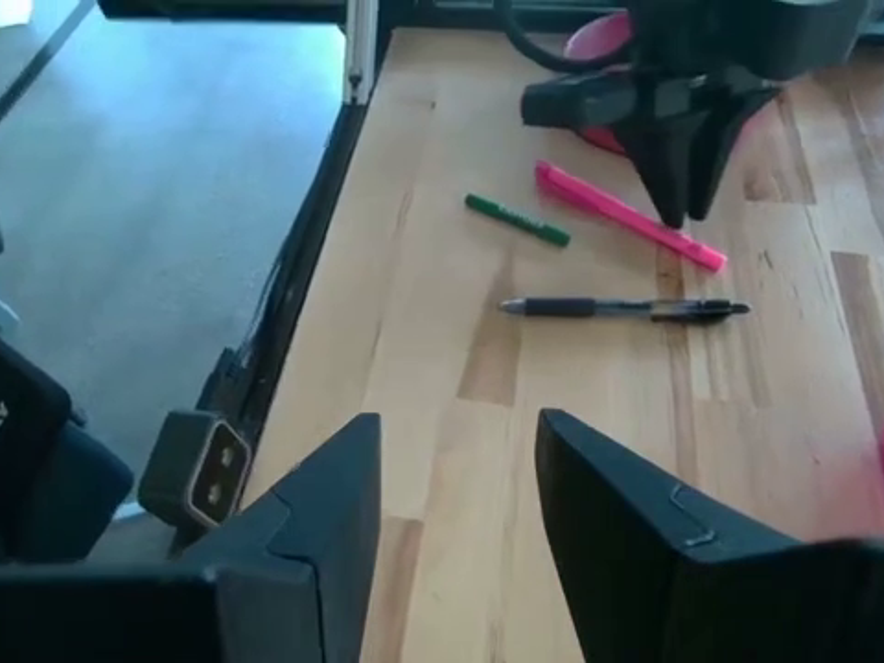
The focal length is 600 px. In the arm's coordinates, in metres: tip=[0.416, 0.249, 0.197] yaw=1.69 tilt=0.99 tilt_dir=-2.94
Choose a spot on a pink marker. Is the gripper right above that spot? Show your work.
Pink marker: at (558, 183)
Spot straight below the gripper: (474, 632)
Error right in the picture ~ 0.074 m
Error up in the picture ~ 0.266 m
Picture right, in the arm's axes = (cos(yaw), sin(yaw)) = (cos(1.69), sin(1.69)) = (-0.119, 0.993)
Picture up, in the arm's axes = (-sin(yaw), cos(yaw)) = (-0.993, -0.119)
Move = error right * picture right + error up * picture up = 0.074 * (-0.119, 0.993) + 0.266 * (-0.993, -0.119) = (-0.273, 0.042) m
Target = tip + move = (0.416, 0.249) + (-0.273, 0.042) = (0.143, 0.291) m
Distance to move = sqrt((-0.273)**2 + 0.042**2) = 0.276 m
Lined up (within 0.02 m)? 0.276 >= 0.02, so no
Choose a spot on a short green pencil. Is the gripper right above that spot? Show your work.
Short green pencil: at (546, 231)
Spot straight below the gripper: (474, 632)
Error right in the picture ~ 0.060 m
Error up in the picture ~ 0.227 m
Picture right, in the arm's axes = (cos(yaw), sin(yaw)) = (cos(1.69), sin(1.69)) = (-0.119, 0.993)
Picture up, in the arm's axes = (-sin(yaw), cos(yaw)) = (-0.993, -0.119)
Move = error right * picture right + error up * picture up = 0.060 * (-0.119, 0.993) + 0.227 * (-0.993, -0.119) = (-0.233, 0.033) m
Target = tip + move = (0.416, 0.249) + (-0.233, 0.033) = (0.183, 0.282) m
Distance to move = sqrt((-0.233)**2 + 0.033**2) = 0.235 m
Lined up (within 0.02 m)? 0.235 >= 0.02, so no
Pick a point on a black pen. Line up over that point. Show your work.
Black pen: at (697, 312)
Spot straight below the gripper: (474, 632)
Error right in the picture ~ 0.136 m
Error up in the picture ~ 0.161 m
Picture right, in the arm's axes = (cos(yaw), sin(yaw)) = (cos(1.69), sin(1.69)) = (-0.119, 0.993)
Picture up, in the arm's axes = (-sin(yaw), cos(yaw)) = (-0.993, -0.119)
Move = error right * picture right + error up * picture up = 0.136 * (-0.119, 0.993) + 0.161 * (-0.993, -0.119) = (-0.176, 0.116) m
Target = tip + move = (0.416, 0.249) + (-0.176, 0.116) = (0.240, 0.365) m
Distance to move = sqrt((-0.176)**2 + 0.116**2) = 0.211 m
Lined up before the move (within 0.02 m)? 0.211 >= 0.02, so no
